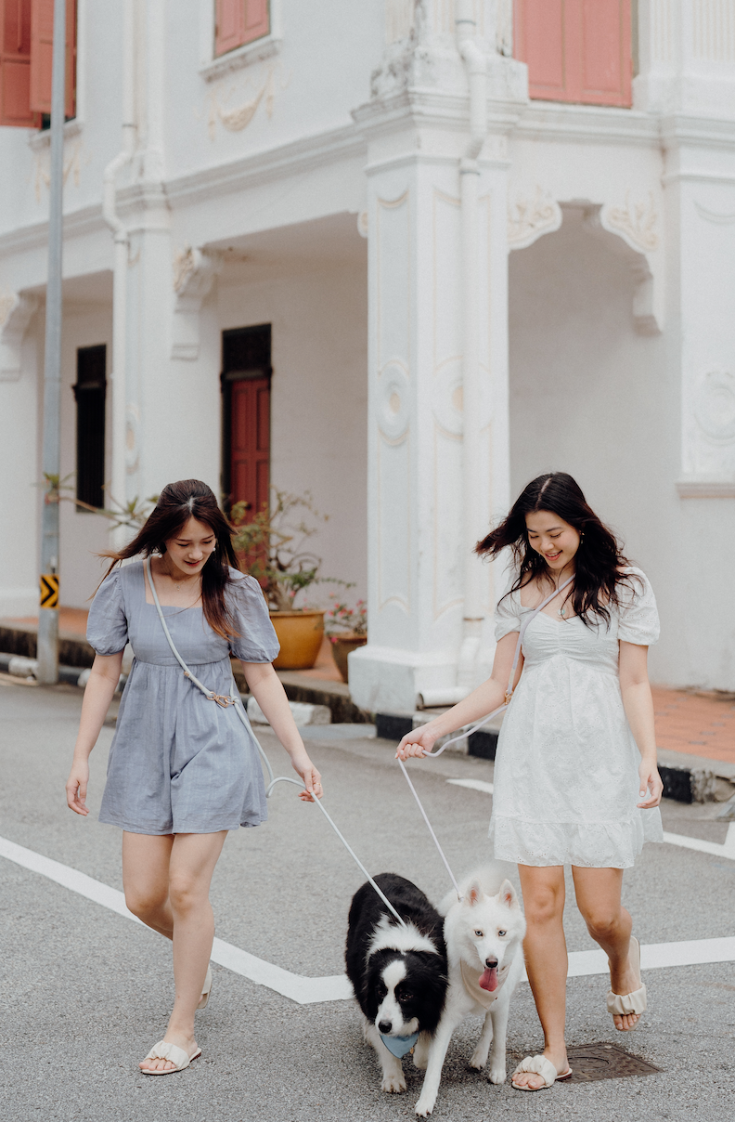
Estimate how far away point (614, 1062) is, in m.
4.000
